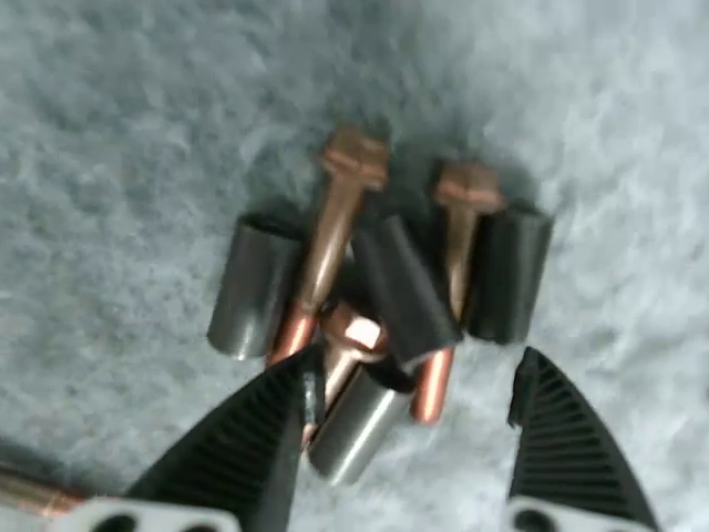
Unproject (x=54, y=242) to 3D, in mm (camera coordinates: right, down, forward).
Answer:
(-88, -7, 141)

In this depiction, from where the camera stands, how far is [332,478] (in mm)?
148

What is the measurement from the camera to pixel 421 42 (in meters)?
0.128

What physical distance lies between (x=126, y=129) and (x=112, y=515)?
0.327 feet

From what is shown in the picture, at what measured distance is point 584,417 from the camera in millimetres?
99

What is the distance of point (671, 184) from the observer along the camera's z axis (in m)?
0.140

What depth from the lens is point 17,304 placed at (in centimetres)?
14.5

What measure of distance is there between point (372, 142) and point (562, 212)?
2.28 inches

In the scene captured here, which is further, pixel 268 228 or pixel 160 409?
pixel 160 409

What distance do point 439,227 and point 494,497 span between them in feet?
0.307

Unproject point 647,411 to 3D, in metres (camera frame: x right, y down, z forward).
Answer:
(0.089, 0.046, 0.159)

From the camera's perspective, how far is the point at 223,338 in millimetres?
138

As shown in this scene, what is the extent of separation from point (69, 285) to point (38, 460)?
0.061m

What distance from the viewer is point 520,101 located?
13.3 cm

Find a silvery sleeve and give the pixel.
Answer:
(359, 417)

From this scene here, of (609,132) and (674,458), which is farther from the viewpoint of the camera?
(674,458)

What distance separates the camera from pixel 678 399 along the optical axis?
0.159 m
